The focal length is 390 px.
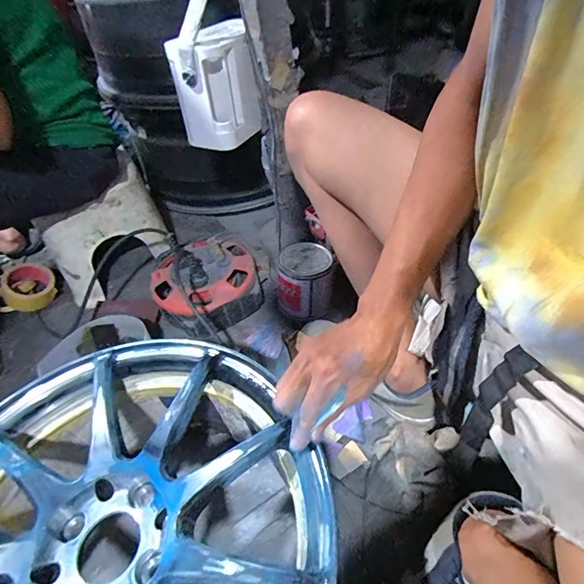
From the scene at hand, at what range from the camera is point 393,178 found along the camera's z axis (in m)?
0.46

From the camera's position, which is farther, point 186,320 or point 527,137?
point 186,320

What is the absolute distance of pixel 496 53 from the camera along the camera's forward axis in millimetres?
249

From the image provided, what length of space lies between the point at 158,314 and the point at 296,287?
0.29m

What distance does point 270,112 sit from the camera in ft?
2.16

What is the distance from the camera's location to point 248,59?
0.62 m

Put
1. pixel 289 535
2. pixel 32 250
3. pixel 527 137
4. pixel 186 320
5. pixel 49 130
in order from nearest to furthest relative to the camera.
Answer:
pixel 527 137 < pixel 289 535 < pixel 49 130 < pixel 186 320 < pixel 32 250

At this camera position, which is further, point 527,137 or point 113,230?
point 113,230

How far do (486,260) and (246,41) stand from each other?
502mm

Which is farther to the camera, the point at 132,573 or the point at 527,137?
the point at 132,573

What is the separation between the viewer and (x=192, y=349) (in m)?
0.51

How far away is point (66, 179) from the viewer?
66.5 cm

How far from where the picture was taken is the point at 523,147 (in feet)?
0.85

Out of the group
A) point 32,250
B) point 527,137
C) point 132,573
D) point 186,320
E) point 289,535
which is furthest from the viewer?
point 32,250

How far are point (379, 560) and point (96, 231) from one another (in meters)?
0.71

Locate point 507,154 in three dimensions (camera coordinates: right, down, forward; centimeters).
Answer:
(15.5, -9.8, 27.4)

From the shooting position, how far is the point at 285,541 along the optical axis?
20.36 inches

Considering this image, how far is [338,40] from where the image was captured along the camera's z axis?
143.4 cm

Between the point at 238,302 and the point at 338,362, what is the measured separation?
0.40m

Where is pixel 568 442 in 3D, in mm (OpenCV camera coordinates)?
(202, 109, 282)

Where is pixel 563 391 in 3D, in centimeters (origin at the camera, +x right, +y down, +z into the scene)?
(19.9, 7.2, 28.3)

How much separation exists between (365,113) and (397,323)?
258mm

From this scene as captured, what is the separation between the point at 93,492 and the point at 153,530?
3.00 inches
